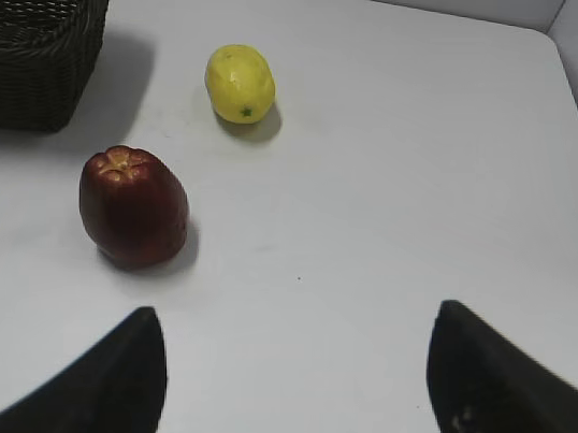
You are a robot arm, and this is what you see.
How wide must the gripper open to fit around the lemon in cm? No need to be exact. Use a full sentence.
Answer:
The width of the lemon is 6 centimetres.
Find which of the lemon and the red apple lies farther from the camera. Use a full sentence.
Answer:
Of the lemon and the red apple, the camera is farther from the lemon.
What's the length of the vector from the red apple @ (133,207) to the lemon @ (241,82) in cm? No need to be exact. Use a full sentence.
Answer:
distance from the red apple to the lemon is roughly 17 centimetres
